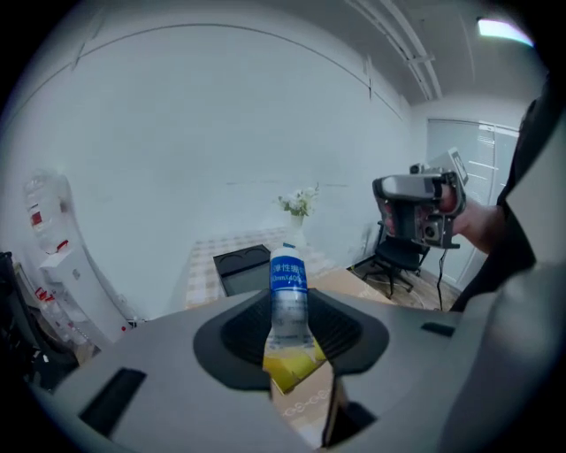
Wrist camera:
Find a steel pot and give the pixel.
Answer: I don't see the steel pot anywhere in the frame.
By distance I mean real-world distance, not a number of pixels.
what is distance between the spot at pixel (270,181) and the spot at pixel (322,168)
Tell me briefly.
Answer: 0.427 metres
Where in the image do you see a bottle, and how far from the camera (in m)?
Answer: (287,291), 0.107 metres
